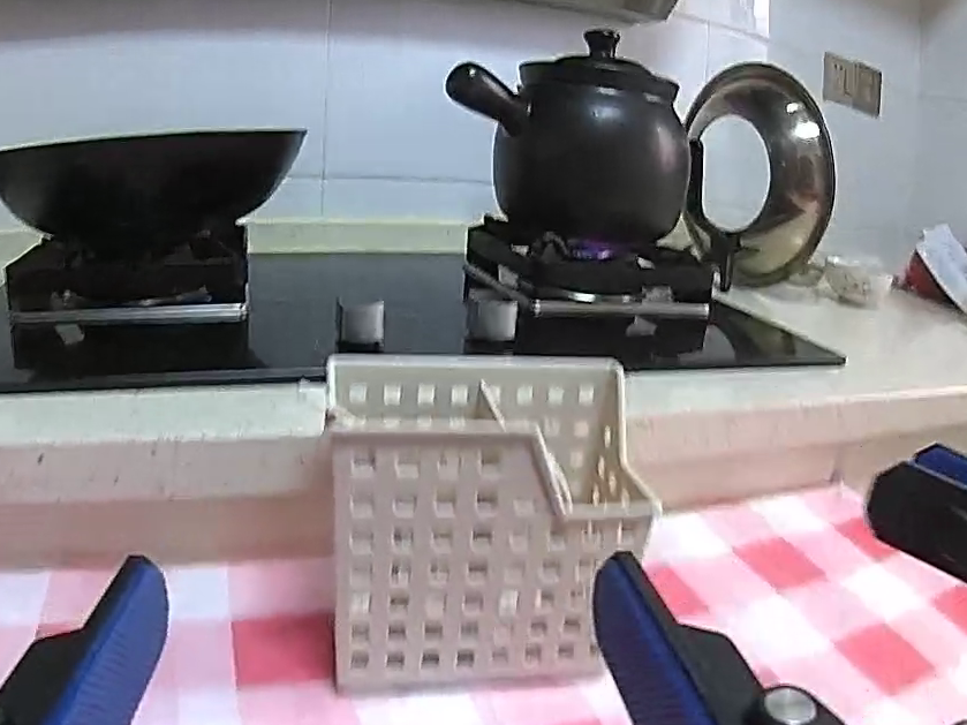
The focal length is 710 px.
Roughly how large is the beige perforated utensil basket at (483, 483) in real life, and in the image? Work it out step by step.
True size ≈ 16.0 cm
Opposite edges: (491, 359), (499, 680)
Size in the image = sqrt((499 - 491)^2 + (680 - 359)^2) = 321 px
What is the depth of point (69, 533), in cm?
39.6
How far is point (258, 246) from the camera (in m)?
0.897
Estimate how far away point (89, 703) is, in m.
0.085
